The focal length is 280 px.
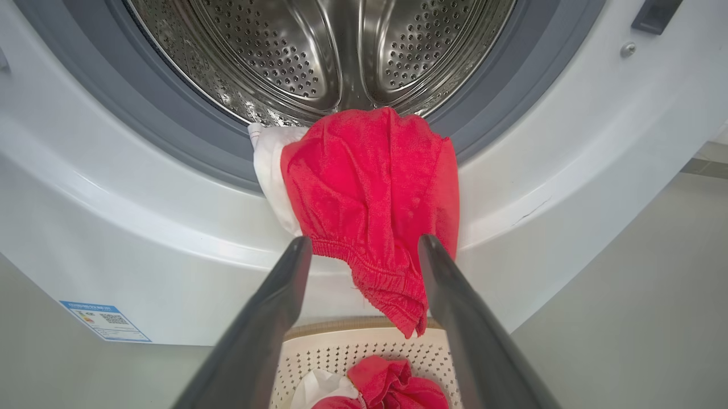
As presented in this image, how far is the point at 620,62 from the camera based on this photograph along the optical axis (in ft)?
0.53

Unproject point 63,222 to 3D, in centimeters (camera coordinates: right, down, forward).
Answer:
(-25.3, 2.2, 22.2)

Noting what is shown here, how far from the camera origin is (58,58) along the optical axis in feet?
0.50

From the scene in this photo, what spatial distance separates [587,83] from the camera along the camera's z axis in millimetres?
169

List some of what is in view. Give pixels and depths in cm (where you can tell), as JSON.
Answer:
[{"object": "steel drum", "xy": [341, 50]}, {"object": "grey gasket", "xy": [170, 142], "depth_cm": 19.7}]

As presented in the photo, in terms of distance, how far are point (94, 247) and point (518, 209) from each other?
0.38 meters

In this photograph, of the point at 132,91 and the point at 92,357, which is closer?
the point at 132,91

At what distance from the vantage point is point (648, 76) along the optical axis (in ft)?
0.53

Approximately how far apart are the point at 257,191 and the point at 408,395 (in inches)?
11.62

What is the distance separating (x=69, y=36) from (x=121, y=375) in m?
0.44

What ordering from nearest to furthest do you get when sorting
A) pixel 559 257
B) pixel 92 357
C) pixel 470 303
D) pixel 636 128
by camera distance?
pixel 470 303, pixel 636 128, pixel 559 257, pixel 92 357

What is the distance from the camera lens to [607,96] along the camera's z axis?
0.17 metres

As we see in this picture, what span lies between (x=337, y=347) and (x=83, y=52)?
0.34 meters

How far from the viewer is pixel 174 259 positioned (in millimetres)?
254

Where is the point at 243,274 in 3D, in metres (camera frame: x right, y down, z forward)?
(-0.117, 0.076, 0.270)

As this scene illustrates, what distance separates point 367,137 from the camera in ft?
0.64

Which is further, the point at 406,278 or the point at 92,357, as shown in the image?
the point at 92,357

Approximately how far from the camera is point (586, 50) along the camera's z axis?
0.515ft
